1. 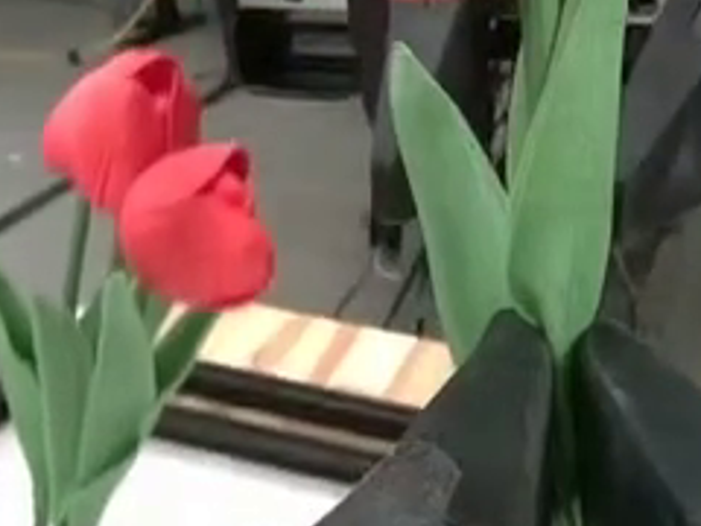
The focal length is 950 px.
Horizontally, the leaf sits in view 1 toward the right.
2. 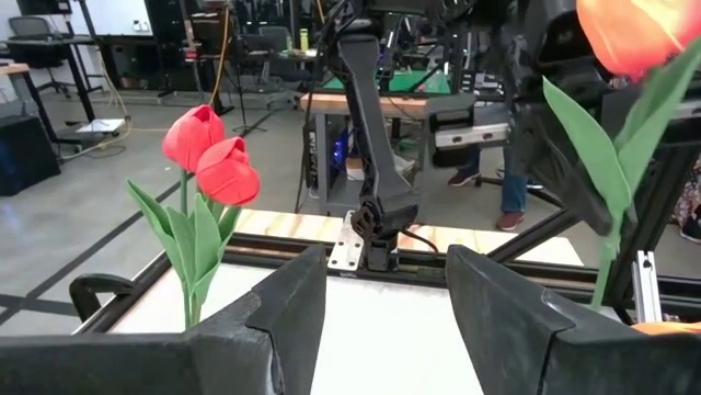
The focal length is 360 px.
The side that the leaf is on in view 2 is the left.
